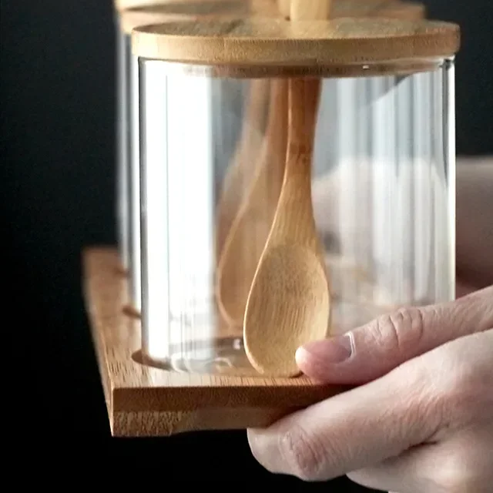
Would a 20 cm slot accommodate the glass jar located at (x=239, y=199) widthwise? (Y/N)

Y

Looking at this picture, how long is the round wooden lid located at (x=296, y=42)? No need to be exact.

9 cm

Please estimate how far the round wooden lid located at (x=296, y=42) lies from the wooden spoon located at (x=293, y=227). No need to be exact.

6 cm

